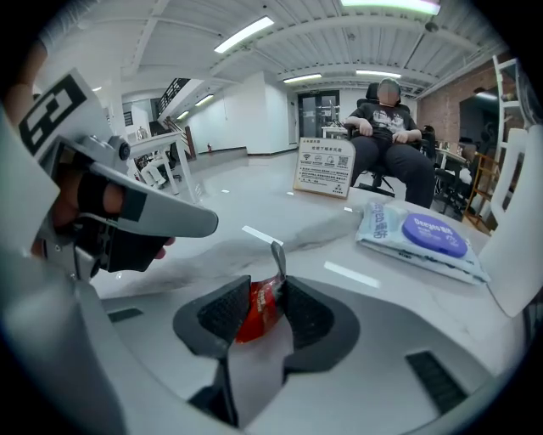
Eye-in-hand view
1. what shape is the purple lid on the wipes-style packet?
Oval
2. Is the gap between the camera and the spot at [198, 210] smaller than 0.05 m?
nope
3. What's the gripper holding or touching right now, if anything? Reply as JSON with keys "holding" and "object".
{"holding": true, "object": "small shiny red item"}
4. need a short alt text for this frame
Gripper over a white table in an office
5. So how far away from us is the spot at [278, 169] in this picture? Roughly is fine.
about 2.3 m
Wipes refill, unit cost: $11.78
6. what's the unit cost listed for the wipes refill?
The wipes refill is listed at $11.78 per unit.
